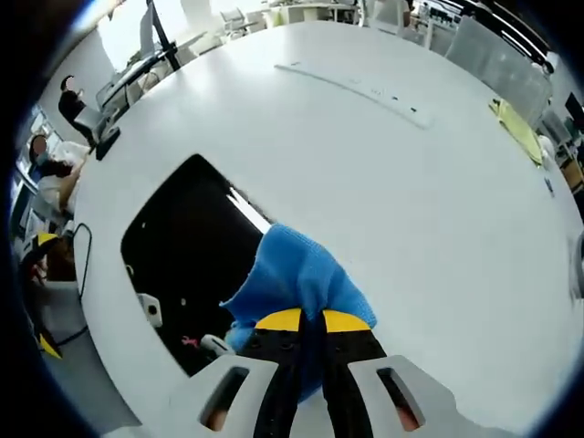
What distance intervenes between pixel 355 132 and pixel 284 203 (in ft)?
0.37

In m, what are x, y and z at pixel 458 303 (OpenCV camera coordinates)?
(0.137, 0.072, 0.118)

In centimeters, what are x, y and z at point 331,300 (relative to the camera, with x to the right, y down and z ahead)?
(1.7, 4.7, 11.0)

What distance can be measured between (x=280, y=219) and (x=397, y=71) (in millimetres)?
377

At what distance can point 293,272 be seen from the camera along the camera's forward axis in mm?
114

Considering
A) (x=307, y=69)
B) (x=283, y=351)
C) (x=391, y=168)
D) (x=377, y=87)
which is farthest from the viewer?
(x=307, y=69)

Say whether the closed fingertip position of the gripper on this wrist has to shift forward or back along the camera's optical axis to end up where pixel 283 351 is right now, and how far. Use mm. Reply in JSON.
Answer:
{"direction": "back", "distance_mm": 62}

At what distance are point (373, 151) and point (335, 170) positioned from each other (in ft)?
0.16

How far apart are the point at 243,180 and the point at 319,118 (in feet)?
0.38

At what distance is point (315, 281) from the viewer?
0.363 feet

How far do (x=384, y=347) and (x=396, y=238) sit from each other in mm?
88

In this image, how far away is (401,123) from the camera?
197mm

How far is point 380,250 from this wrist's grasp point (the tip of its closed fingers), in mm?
61

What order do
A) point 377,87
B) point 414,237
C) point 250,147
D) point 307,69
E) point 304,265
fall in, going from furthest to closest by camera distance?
point 307,69 → point 377,87 → point 250,147 → point 414,237 → point 304,265

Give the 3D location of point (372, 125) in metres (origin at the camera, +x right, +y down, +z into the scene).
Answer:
(0.081, -0.114, 0.196)

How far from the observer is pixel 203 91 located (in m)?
0.27

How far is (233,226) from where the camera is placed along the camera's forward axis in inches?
6.03

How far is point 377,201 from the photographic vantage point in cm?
15.9

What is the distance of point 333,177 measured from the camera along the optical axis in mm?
170

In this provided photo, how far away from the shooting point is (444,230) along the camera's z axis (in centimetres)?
14.4

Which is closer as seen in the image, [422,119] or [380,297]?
[380,297]

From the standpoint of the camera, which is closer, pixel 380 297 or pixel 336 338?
pixel 336 338

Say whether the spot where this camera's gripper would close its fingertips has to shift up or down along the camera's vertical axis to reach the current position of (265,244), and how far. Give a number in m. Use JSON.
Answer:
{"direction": "up", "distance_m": 0.042}

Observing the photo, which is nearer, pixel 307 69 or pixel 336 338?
pixel 336 338

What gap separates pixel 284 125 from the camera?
202 mm

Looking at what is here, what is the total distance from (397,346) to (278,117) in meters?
0.27

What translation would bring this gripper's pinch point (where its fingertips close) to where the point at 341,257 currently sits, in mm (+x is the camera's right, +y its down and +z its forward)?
(18, -29, 15)
